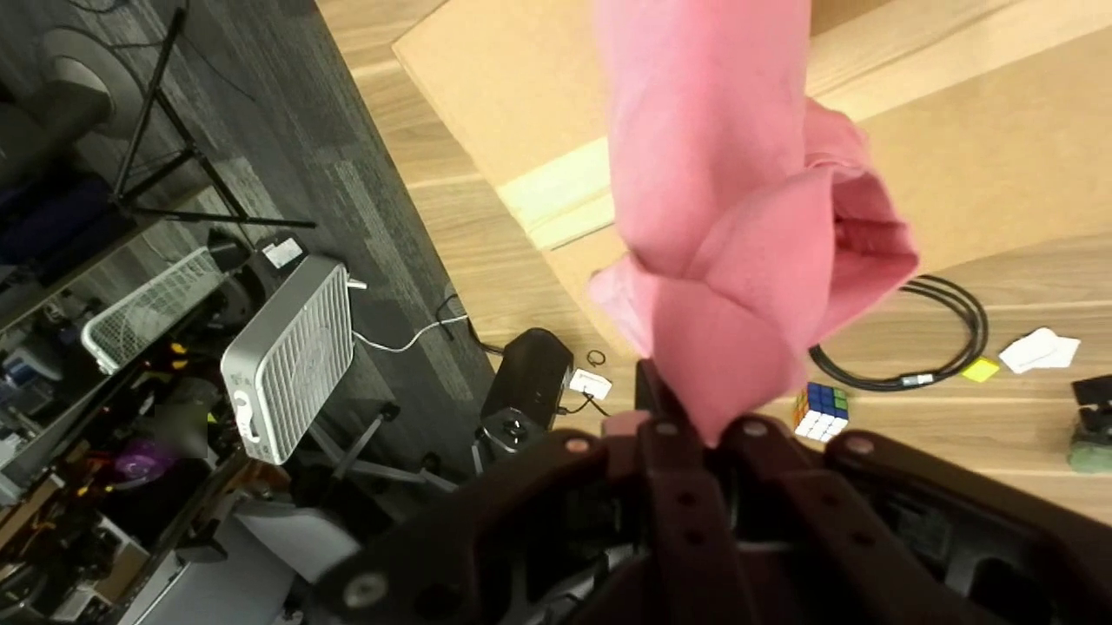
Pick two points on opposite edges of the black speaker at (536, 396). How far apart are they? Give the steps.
Real span ≈ 10.6 cm
Opposite edges: (494, 380), (559, 405)
Apparent span = √((559 - 494)² + (405 - 380)²) = 70 px
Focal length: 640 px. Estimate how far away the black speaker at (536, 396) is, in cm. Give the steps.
Depth = focal length × real span / apparent span = 640 × 10.6 / 70 = 96.9 cm
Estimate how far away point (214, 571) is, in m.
2.196
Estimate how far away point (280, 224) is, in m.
1.914
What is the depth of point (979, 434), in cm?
94.8
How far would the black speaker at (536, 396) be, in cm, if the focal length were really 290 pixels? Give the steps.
Depth = focal length × real span / apparent span = 290 × 10.6 / 70 = 43.9 cm
